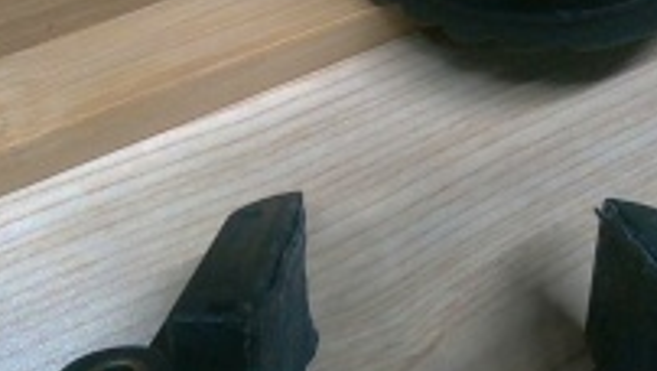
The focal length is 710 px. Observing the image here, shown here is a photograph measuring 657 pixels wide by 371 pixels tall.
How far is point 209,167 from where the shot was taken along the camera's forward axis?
0.127 m

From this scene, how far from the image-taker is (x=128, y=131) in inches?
5.02

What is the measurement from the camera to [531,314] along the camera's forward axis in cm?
10.8

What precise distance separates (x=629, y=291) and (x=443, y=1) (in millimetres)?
58

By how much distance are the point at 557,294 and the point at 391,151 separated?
0.126 ft

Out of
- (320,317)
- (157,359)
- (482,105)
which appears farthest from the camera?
(482,105)

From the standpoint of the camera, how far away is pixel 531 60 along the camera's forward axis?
0.449 ft

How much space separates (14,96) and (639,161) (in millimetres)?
108

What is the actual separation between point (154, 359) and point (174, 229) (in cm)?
5.3

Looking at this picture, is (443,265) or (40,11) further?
(40,11)

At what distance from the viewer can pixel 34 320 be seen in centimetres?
11.2

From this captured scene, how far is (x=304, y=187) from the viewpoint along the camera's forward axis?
12.4 centimetres

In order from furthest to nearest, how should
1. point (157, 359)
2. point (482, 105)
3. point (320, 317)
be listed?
point (482, 105), point (320, 317), point (157, 359)

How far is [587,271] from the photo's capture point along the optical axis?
11.2cm

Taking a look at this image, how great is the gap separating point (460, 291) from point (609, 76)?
56mm

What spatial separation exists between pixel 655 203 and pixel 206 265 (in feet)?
0.263

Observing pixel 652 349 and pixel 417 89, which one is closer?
pixel 652 349

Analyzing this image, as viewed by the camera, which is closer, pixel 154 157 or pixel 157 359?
pixel 157 359

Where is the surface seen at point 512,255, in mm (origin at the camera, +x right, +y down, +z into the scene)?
(30, 12, 114)

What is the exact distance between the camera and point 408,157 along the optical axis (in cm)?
12.6

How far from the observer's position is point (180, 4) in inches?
5.25

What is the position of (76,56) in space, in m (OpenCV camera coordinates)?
(-0.043, -0.022, 0.128)

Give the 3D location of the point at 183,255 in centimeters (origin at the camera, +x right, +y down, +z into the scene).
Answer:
(-2.3, 1.2, 11.7)
